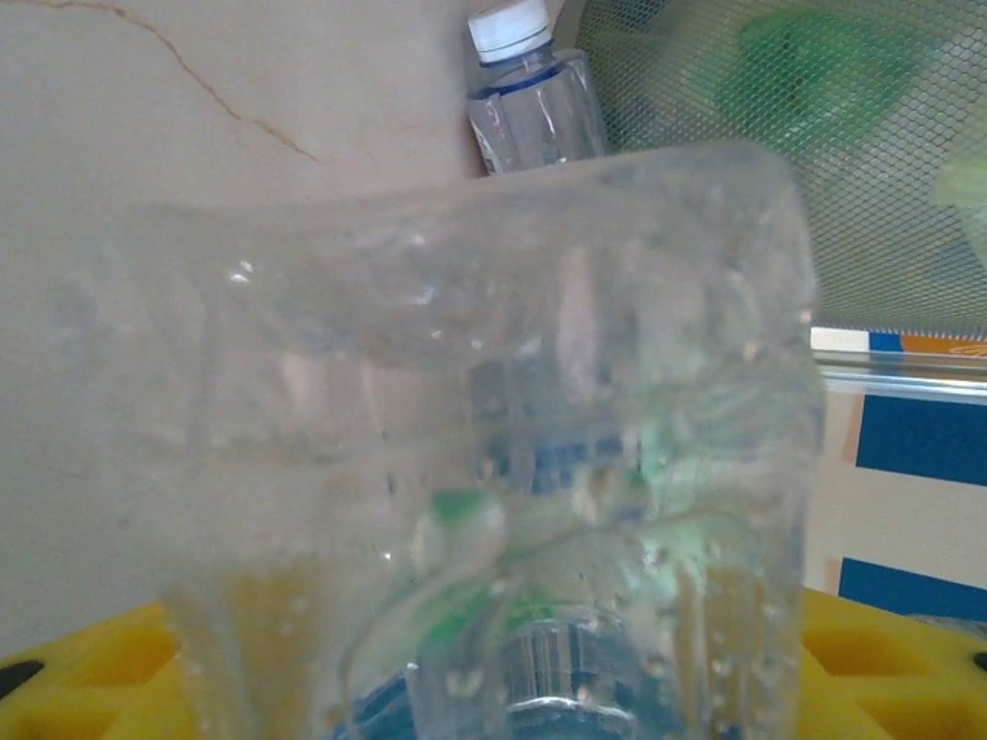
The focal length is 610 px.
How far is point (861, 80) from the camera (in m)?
0.238
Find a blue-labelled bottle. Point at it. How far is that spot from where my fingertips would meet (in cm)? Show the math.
Where the fingertips would meet: pixel (504, 594), depth ≈ 9.4 cm
Blue-labelled bottle: pixel (535, 116), depth ≈ 25.2 cm
Forward = object depth − fingertip depth = 25.2 − 9.4 = 15.8 cm
Right of the fingertips ≈ 1.6 cm
Down from the fingertips ≈ -14.0 cm
Straight-line distance = √(forward² + right² + down²) = √(15.8² + 1.6² + (-14.0)²) = 21.2 cm
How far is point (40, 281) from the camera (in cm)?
14.7
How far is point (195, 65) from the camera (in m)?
0.174
